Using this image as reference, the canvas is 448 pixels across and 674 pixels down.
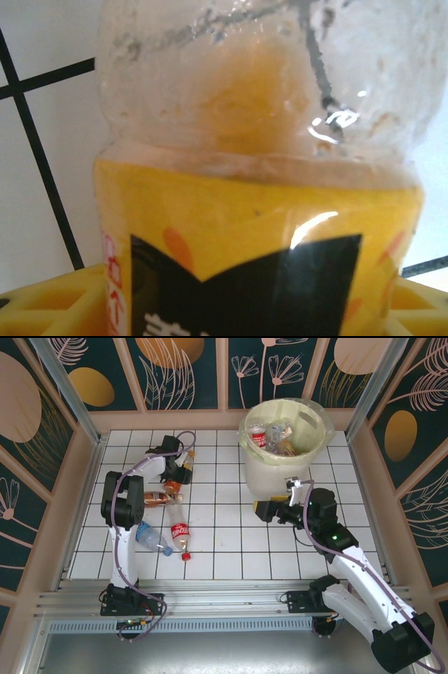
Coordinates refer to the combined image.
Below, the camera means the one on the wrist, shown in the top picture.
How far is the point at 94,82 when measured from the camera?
0.092 m

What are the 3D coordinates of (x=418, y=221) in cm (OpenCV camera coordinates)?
(6.8, 1.8, 9.4)

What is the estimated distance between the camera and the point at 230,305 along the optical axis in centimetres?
4.8

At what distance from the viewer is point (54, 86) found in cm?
9.3

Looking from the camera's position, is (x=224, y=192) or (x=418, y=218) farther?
(x=418, y=218)

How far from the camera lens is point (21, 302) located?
62 millimetres

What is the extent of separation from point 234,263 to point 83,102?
78 millimetres

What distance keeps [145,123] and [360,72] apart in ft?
0.243

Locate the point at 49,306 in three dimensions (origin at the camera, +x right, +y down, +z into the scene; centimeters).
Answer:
(-4.2, 3.3, 6.7)

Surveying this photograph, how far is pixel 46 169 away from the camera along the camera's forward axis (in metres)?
0.095

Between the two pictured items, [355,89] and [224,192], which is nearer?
[224,192]

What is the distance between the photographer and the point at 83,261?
9.8cm

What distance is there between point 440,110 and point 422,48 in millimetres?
21

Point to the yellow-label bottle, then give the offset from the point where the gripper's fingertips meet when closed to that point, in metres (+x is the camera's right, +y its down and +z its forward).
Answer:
(259,245), offset (0.005, -0.021, -0.047)

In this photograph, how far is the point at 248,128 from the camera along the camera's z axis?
94mm

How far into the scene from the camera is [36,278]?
98 mm

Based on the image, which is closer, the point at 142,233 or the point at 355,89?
the point at 142,233

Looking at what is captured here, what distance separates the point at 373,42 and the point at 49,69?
10.8 centimetres
